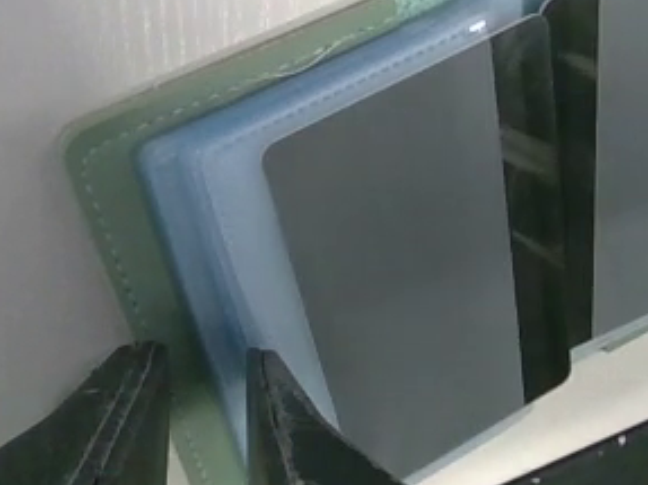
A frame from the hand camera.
Prompt: Does the spot at pixel [642, 474] fall at a range of less than 500 millimeters from the camera?
Response: yes

Prompt: Is the gap between the camera and the spot at pixel [366, 210] smaller than 300 millimeters?
Response: yes

Prompt: How much distance separates the camera from the spot at pixel [109, 32]?
Response: It's 122 millimeters away.

Prompt: How far is the spot at pixel [211, 371] from me, looking through this camera?
Response: It's roughly 152 millimeters from the lens.

